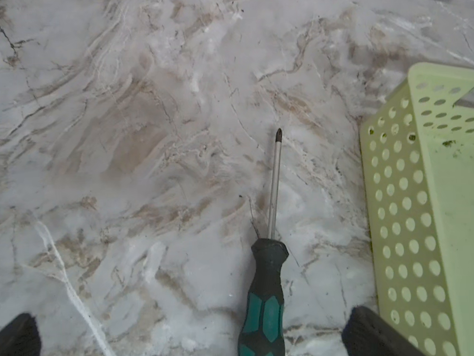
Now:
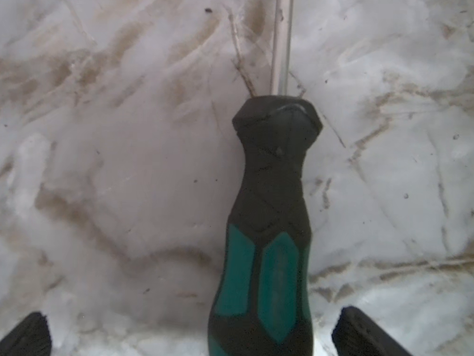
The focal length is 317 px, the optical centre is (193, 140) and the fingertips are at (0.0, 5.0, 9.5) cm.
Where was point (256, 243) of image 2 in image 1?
[262, 299]
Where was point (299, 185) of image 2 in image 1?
[279, 279]
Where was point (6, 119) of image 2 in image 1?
[146, 233]
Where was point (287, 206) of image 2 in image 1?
[274, 286]
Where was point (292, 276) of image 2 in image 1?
[277, 315]
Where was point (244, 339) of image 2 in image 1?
[257, 340]
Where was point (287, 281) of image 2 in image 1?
[275, 317]
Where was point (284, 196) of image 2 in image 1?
[273, 282]
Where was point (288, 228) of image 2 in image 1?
[275, 294]
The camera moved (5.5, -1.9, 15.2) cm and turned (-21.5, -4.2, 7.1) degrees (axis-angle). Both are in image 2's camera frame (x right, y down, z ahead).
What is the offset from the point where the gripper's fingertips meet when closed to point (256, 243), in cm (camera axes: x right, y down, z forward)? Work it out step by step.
Match in image 1: (262, 299)
Lens distortion: small, but non-square pixels can throw off triangulation
Depth by eye ≈ 9.4 cm
Right of the camera = (x - centre x) × depth / focal length = (256 - 193) × 9.4 / 317 = 1.9 cm
Down from the camera = (y - centre y) × depth / focal length = (243 - 140) × 9.4 / 317 = 3.1 cm
Offset = (right, down, depth) - fingertips = (1.9, 3.1, 9.4) - (0.0, 5.0, 9.5) = (1.9, -1.9, -0.1) cm
Is that point where the fingertips would close? no
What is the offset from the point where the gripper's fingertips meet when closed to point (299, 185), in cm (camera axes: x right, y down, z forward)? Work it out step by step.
Match in image 1: (279, 279)
Lens distortion: small, but non-square pixels can throw off triangulation
Depth by eye ≈ 9.9 cm
Right of the camera = (x - centre x) × depth / focal length = (299 - 193) × 9.9 / 317 = 3.3 cm
Down from the camera = (y - centre y) × depth / focal length = (185 - 140) × 9.9 / 317 = 1.4 cm
Offset = (right, down, depth) - fingertips = (3.3, 1.4, 9.9) - (0.0, 5.0, 9.5) = (3.3, -3.6, 0.4) cm
Is that point where the fingertips would close? no
